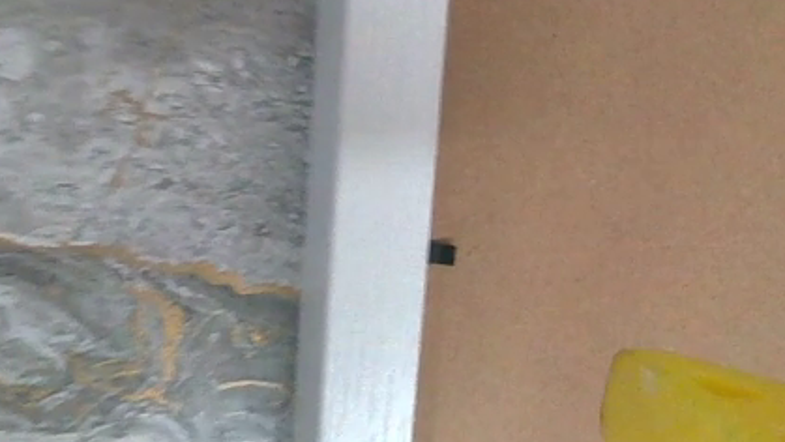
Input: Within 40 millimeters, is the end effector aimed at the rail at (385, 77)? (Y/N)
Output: Y
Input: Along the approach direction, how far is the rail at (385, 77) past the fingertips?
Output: 2.3 inches along the approach axis.
